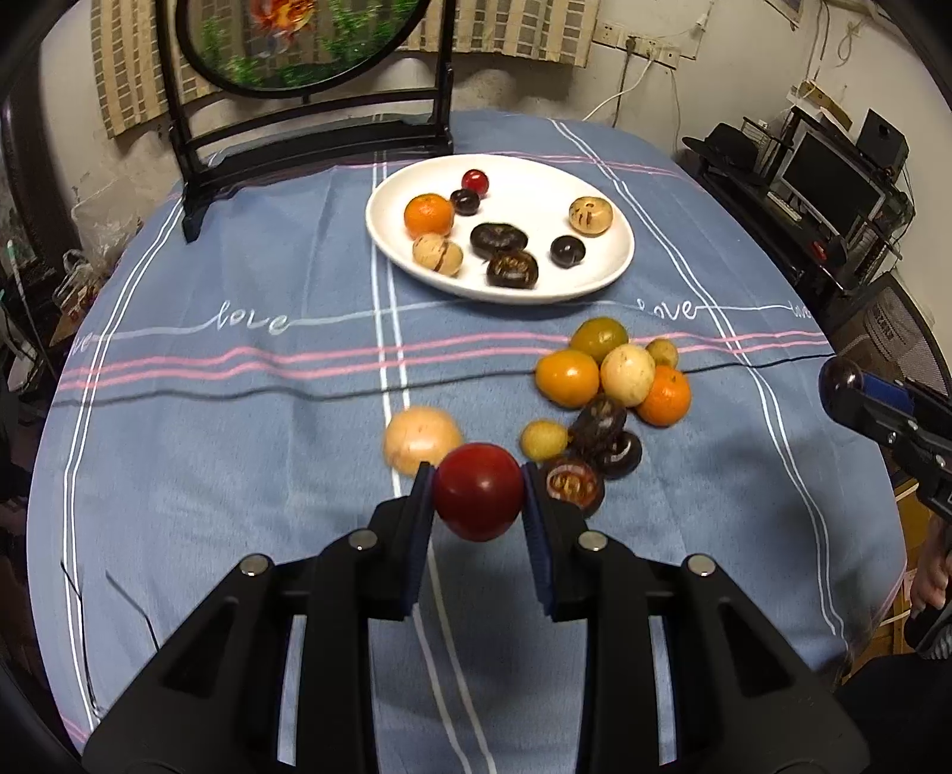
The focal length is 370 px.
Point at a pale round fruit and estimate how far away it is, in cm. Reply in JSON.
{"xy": [420, 441], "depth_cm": 19.5}
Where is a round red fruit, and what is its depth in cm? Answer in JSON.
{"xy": [478, 492], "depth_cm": 10.4}
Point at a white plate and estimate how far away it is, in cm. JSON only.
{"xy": [545, 199], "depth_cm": 37.7}
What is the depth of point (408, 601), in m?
0.068
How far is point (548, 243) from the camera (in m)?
0.336
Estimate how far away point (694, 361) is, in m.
0.273
